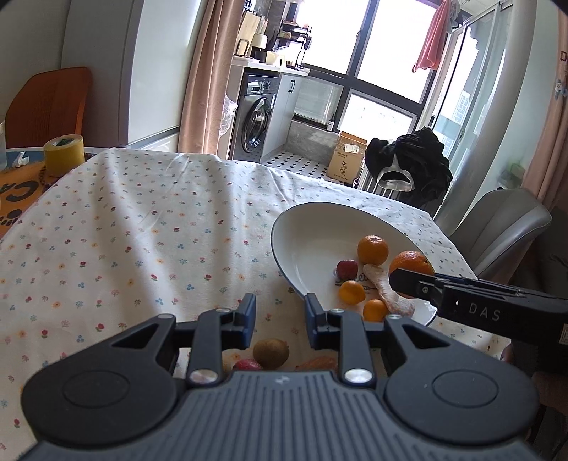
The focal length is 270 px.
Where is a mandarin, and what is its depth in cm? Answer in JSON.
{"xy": [372, 249], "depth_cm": 30.5}
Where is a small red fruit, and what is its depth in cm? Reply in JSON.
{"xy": [347, 268], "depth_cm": 28.5}
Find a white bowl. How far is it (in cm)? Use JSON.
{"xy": [305, 231], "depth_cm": 32.2}
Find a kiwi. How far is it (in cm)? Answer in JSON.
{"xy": [271, 353], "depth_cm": 18.7}
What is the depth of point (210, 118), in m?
1.163
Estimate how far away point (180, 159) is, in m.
0.450
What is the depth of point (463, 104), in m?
1.533
